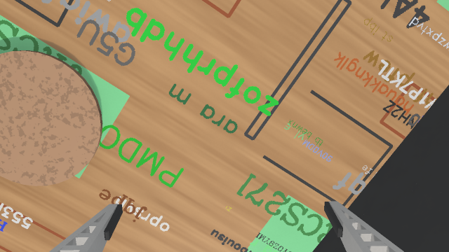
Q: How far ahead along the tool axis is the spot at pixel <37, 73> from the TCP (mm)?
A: 77 millimeters
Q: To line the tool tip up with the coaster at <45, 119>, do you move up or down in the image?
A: up
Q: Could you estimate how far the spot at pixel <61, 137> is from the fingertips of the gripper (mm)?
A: 126 millimeters
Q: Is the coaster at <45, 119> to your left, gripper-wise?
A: yes
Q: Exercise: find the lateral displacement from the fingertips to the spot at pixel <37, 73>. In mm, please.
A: left 110 millimeters
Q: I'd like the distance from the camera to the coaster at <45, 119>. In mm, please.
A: 238 millimeters
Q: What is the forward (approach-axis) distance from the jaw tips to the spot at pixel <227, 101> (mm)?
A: 81 millimeters
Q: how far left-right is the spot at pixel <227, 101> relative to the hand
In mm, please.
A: right 3 millimeters
